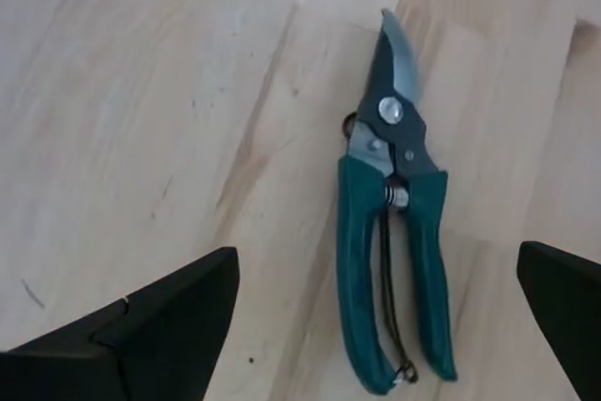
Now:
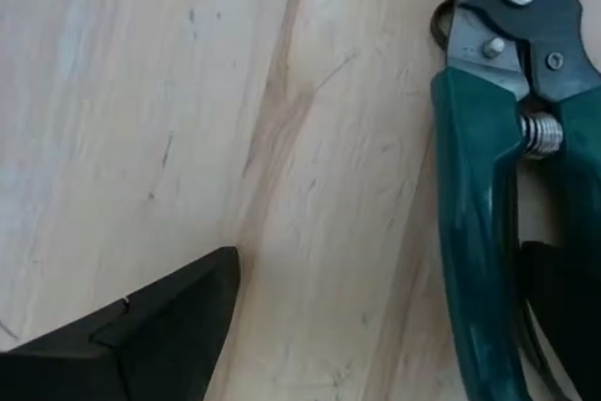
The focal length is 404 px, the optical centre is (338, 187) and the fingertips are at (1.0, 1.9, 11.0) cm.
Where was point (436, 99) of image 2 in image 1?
[339, 173]
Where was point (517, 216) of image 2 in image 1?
[389, 242]
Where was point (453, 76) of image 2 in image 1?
[349, 161]
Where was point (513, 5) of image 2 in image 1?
[387, 123]
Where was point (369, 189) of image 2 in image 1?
[296, 222]
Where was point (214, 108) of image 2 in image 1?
[201, 163]
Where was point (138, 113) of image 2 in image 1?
[150, 160]
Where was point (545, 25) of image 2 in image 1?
[404, 135]
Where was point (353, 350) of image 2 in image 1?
[277, 324]
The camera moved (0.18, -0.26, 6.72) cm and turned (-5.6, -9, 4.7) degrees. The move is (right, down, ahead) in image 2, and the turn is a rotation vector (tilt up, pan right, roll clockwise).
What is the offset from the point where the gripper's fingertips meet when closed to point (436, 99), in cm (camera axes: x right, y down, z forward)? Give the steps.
In image 1: (339, 173)
Lens distortion: small
Corrected for the turn = (339, 173) rotated by (5.6, 9, -4.7) degrees = (400, 130)
Disparity in x = 400 − 436 = -36 px
Pixels from centre = 400 − 338 = 62 px
Depth = (focal length × move right − pixels from centre × move ahead) ÷ disparity = (404 × 0.18 − 62 × 6.72) ÷ (-36) = (72.72 − 416.64) ÷ (-36) = -343.92 ÷ (-36) = 9.6 cm
Right of the camera = (x − centre x) × depth ÷ focal length = (436 − 338) × 9.6 ÷ 404 = 2.3 cm
Down from the camera = (y − centre y) × depth ÷ focal length = (99 − 187) × 9.6 ÷ 404 = -2.1 cm
Offset = (right, down, depth) − fingertips = (2.3, -2.1, 9.6) − (1.0, 1.9, 11.0) = (1.3, -4.0, -1.4) cm
Between the fingers? no
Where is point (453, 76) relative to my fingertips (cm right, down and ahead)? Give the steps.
In image 1: (349, 161)
Lens distortion: small
Corrected for the turn = (349, 161) rotated by (5.6, 9, -4.7) degrees = (410, 117)
Disparity in x = 410 − 453 = -43 px
Pixels from centre = 410 − 338 = 72 px
Depth = (focal length × move right − pixels from centre × move ahead) ÷ disparity = (404 × 0.18 − 72 × 6.72) ÷ (-43) = (72.72 − 483.84) ÷ (-43) = -411.12 ÷ (-43) = 9.6 cm
Right of the camera = (x − centre x) × depth ÷ focal length = (453 − 338) × 9.6 ÷ 404 = 2.7 cm
Down from the camera = (y − centre y) × depth ÷ focal length = (76 − 187) × 9.6 ÷ 404 = -2.6 cm
Offset = (right, down, depth) − fingertips = (2.7, -2.6, 9.6) − (1.0, 1.9, 11.0) = (1.7, -4.5, -1.4) cm
Between the fingers? no
